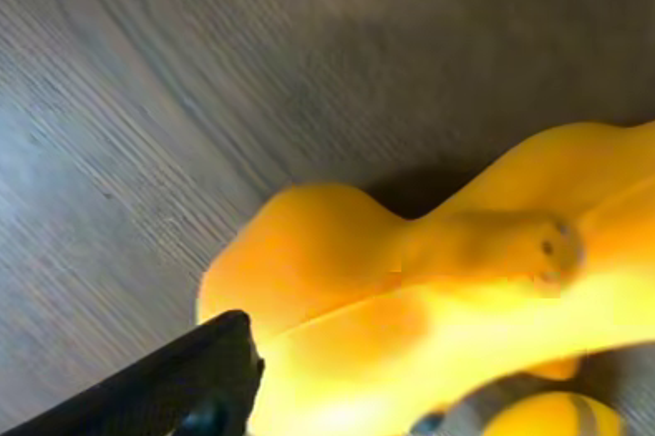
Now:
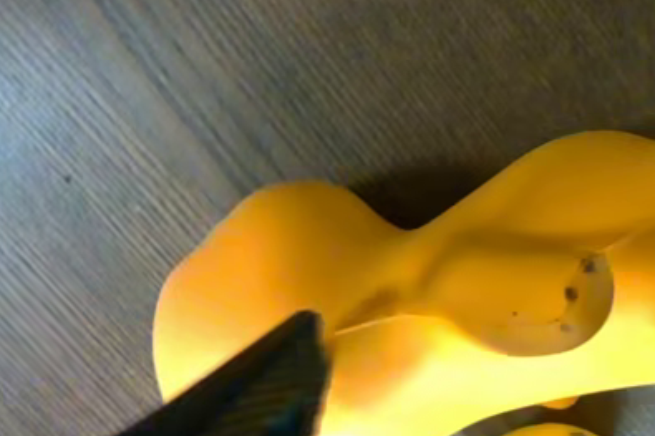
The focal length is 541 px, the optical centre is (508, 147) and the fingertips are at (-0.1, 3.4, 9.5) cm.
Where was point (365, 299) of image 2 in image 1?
[378, 279]
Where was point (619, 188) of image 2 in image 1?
[592, 168]
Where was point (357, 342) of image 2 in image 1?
[369, 314]
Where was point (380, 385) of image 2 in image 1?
[393, 352]
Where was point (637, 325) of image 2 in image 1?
[615, 287]
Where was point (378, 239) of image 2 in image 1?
[387, 230]
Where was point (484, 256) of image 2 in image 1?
[474, 227]
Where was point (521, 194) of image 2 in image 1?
[508, 181]
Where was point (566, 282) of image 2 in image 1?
[542, 237]
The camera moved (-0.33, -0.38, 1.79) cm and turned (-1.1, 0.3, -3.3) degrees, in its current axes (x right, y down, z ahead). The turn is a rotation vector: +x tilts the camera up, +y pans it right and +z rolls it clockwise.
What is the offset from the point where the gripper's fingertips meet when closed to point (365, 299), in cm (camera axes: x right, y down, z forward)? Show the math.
Match in image 1: (378, 279)
Lens distortion: small
With the camera's turn undone = (378, 279) rotated by (1.1, -0.3, 3.3) degrees = (369, 260)
Disparity in y = 260 - 299 = -39 px
Pixels from centre = 260 - 147 = 113 px
Depth = (focal length × move down - pixels from centre × move ahead) / disparity = (541 × (-0.38) - 113 × 1.79) / (-39) = (-205.58 - 202.27) / (-39) = -407.85 / (-39) = 10.5 cm
Right of the camera = (x - centre x) × depth / focal length = (365 - 508) × 10.5 / 541 = -2.8 cm
Down from the camera = (y - centre y) × depth / focal length = (299 - 147) × 10.5 / 541 = 3.0 cm
Offset = (right, down, depth) - fingertips = (-2.8, 3.0, 10.5) - (-0.1, 3.4, 9.5) = (-2.7, -0.4, 1.0) cm
Between the fingers? maybe
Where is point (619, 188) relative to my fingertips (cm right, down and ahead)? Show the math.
Match in image 1: (592, 168)
Lens distortion: small
With the camera's turn undone = (592, 168) rotated by (1.1, -0.3, 3.3) degrees = (588, 162)
Disparity in x = 588 - 619 = -31 px
Pixels from centre = 588 - 508 = 80 px
Depth = (focal length × move right - pixels from centre × move ahead) / disparity = (541 × (-0.33) - 80 × 1.79) / (-31) = (-178.53 - 143.2) / (-31) = -321.73 / (-31) = 10.4 cm
Right of the camera = (x - centre x) × depth / focal length = (619 - 508) × 10.4 / 541 = 2.1 cm
Down from the camera = (y - centre y) × depth / focal length = (188 - 147) × 10.4 / 541 = 0.8 cm
Offset = (right, down, depth) - fingertips = (2.1, 0.8, 10.4) - (-0.1, 3.4, 9.5) = (2.2, -2.6, 0.9) cm
Between the fingers? no
